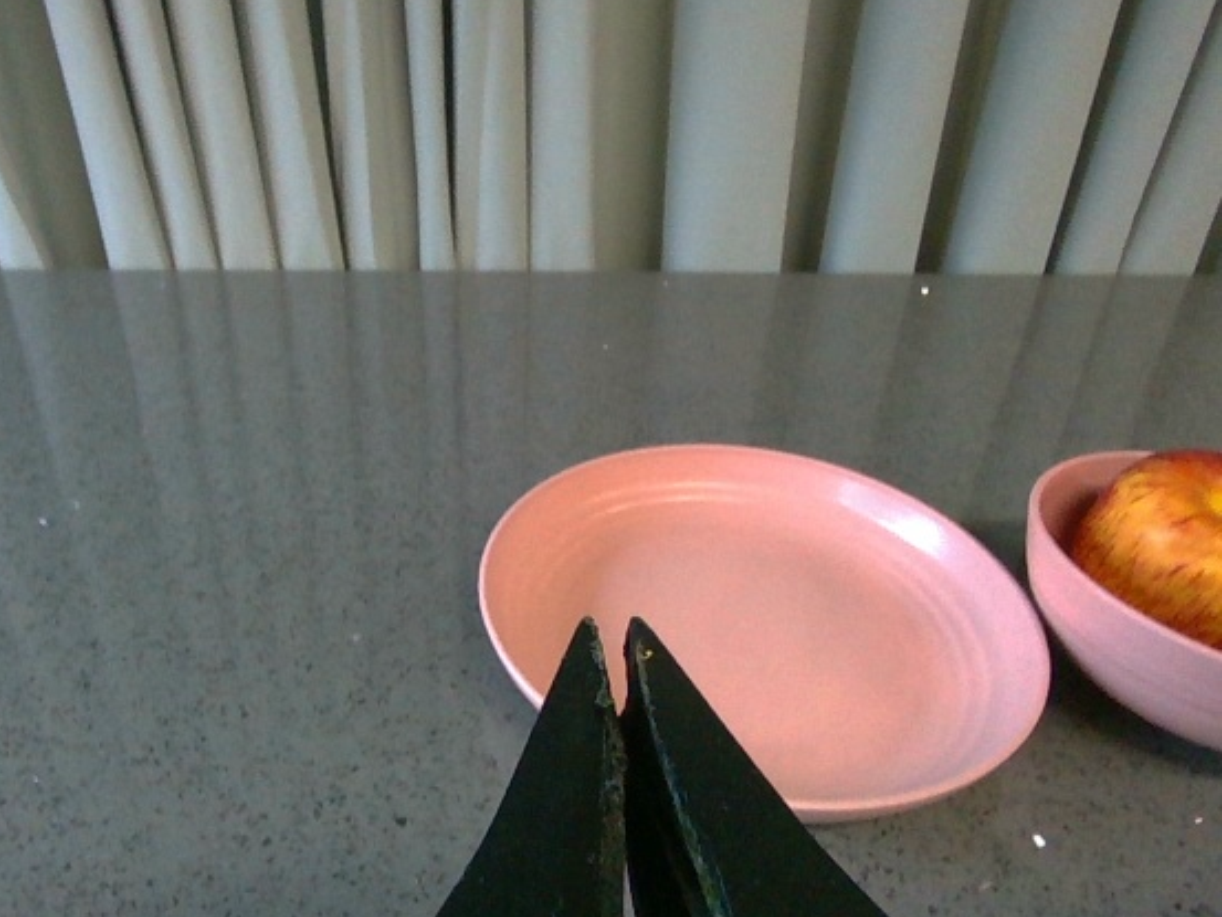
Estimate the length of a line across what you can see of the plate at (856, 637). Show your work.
True size ≈ 18.9 cm
Edges: (512, 508), (1029, 731)
Apparent size = sqrt((1029 - 512)^2 + (731 - 508)^2) = 563 px
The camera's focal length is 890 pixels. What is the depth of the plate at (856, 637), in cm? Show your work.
Distance from the camera = focal length * true size / apparent size = 890 * 18.9 / 563 = 29.9 cm
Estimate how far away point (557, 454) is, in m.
0.454
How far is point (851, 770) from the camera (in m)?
0.271
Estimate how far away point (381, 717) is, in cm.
29.5
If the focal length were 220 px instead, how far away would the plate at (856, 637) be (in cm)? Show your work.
Distance from the camera = focal length * true size / apparent size = 220 * 18.9 / 563 = 7.4 cm
